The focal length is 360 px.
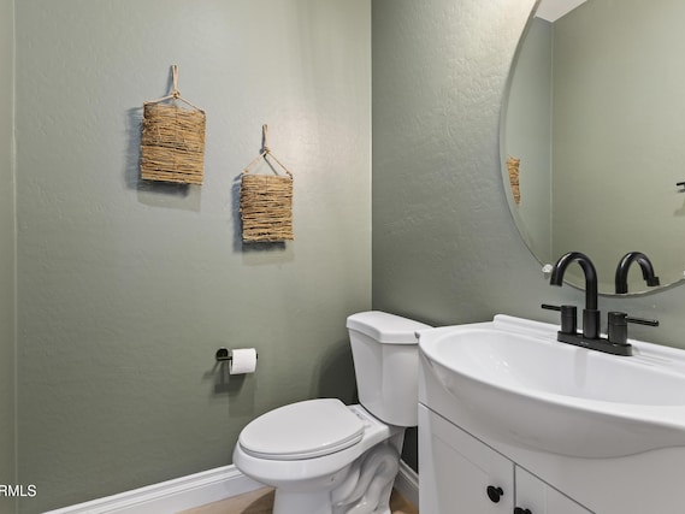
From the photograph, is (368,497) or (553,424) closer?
(553,424)

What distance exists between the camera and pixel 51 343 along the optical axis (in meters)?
1.29

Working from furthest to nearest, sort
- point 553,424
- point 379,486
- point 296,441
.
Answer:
point 379,486
point 296,441
point 553,424

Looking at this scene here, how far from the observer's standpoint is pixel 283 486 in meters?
1.14

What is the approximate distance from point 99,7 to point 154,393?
5.00 feet

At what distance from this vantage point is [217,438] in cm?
155

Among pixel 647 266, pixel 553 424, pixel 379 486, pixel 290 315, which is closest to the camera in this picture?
pixel 553 424

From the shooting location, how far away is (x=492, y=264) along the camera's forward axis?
48.1 inches

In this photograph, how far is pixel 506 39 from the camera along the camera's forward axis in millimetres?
1179

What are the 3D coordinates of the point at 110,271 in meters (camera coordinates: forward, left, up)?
(1.37, 0.91, -0.06)

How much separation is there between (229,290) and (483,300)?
1039 millimetres

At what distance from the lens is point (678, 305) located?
79 cm

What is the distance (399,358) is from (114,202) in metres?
1.25

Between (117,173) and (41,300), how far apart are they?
539 millimetres

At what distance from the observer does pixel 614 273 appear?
908 millimetres

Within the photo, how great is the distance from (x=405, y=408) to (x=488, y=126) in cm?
107

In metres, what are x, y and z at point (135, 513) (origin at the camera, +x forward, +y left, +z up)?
(1.40, 0.83, -1.02)

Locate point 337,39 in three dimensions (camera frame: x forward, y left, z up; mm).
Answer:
(1793, 25, 1097)

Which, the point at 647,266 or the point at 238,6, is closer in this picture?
the point at 647,266

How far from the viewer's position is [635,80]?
0.87m

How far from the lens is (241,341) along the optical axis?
1.59m

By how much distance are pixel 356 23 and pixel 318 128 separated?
0.62 metres

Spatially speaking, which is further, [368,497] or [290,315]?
[290,315]
